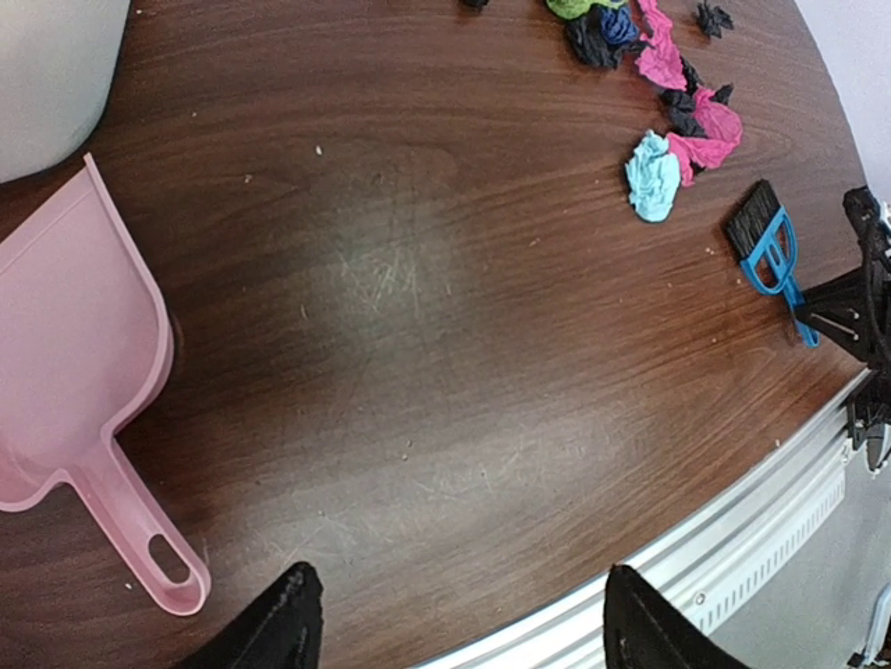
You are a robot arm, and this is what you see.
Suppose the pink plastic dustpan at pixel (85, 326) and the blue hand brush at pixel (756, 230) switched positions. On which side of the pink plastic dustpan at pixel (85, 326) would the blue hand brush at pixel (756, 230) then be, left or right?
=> left
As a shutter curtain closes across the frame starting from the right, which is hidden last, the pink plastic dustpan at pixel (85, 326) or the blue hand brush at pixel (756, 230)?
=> the pink plastic dustpan
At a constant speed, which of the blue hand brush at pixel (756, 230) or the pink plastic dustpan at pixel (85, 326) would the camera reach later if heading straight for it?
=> the blue hand brush
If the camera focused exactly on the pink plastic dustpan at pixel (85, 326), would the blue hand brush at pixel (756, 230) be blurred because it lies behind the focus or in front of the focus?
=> behind the focus
